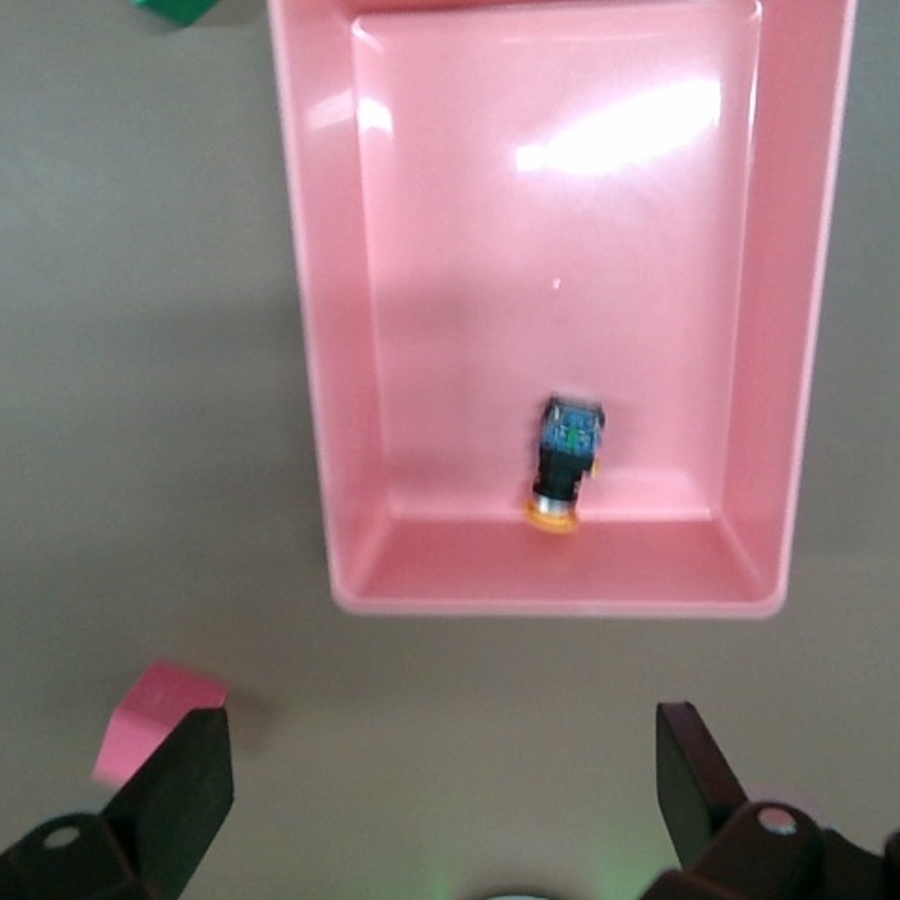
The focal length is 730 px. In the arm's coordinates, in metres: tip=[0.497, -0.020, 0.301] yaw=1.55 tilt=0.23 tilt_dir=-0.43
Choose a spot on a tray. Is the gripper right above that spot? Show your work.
Tray: at (544, 282)
Where the gripper would land: (514, 390)
Gap right in the picture ≈ 0.018 m
Gap up in the picture ≈ 0.065 m
Picture right, in the arm's axes = (cos(yaw), sin(yaw)) = (cos(1.55), sin(1.55)) = (0.021, 1.000)
Picture up, in the arm's axes = (-sin(yaw), cos(yaw)) = (-1.000, 0.021)
Move = gap right · picture right + gap up · picture up = 0.018 · (0.021, 1.000) + 0.065 · (-1.000, 0.021) = (-0.065, 0.019) m
New position = tip + move = (0.497, -0.020) + (-0.065, 0.019) = (0.432, -0.001) m
Length of the move = √((-0.065)² + 0.019²) = 0.068 m
Lined up (within 0.02 m)? 0.068 ≥ 0.02, so no
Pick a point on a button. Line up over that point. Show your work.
Button: at (567, 460)
Where the gripper would land: (514, 390)
Gap right in the picture ≈ 0.033 m
Gap up in the picture ≈ -0.035 m
Picture right, in the arm's axes = (cos(yaw), sin(yaw)) = (cos(1.55), sin(1.55)) = (0.021, 1.000)
Picture up, in the arm's axes = (-sin(yaw), cos(yaw)) = (-1.000, 0.021)
Move = gap right · picture right + gap up · picture up = 0.033 · (0.021, 1.000) + (-0.035) · (-1.000, 0.021) = (0.036, 0.032) m
New position = tip + move = (0.497, -0.020) + (0.036, 0.032) = (0.533, 0.012) m
Length of the move = √(0.036² + 0.032²) = 0.048 m
Lined up before the move (within 0.02 m)? 0.048 ≥ 0.02, so no
